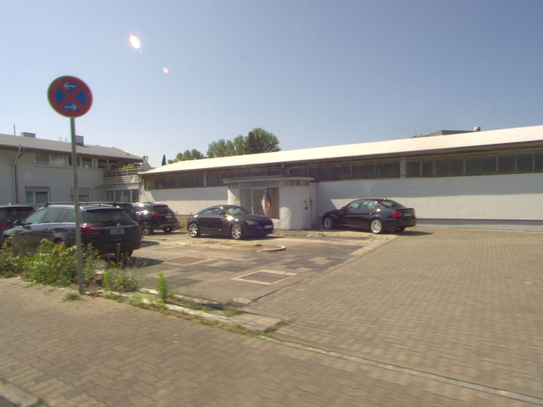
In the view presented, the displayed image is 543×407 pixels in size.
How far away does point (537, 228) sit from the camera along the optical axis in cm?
1421

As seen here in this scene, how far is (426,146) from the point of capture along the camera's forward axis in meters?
17.2

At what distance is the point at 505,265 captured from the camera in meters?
8.10

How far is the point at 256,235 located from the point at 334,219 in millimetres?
4478

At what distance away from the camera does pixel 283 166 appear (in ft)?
65.6

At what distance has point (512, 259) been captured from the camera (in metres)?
8.88

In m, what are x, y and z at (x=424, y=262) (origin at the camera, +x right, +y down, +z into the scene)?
(3.75, 1.39, 8.44)

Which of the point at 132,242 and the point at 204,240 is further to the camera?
the point at 204,240

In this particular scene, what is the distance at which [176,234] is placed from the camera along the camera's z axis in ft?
55.2

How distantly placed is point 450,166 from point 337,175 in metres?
5.48

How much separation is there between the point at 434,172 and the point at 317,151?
815 cm

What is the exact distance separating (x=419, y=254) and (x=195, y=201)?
17.8 meters

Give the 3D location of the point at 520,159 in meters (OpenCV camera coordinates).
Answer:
(10.40, -1.75, 14.47)

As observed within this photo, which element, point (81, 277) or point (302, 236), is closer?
point (81, 277)

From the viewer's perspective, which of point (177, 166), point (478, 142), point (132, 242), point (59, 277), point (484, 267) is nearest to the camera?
point (59, 277)

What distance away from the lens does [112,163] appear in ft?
112

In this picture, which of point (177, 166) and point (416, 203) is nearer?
point (416, 203)

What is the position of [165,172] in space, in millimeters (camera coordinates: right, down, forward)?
(-7721, -2166, 25455)

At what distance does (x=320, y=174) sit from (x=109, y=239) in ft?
43.2

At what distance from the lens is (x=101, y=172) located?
3005cm

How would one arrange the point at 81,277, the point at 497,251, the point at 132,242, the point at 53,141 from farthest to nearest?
the point at 53,141 > the point at 497,251 > the point at 132,242 > the point at 81,277

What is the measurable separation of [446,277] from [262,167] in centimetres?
1575

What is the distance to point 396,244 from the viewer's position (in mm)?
11464
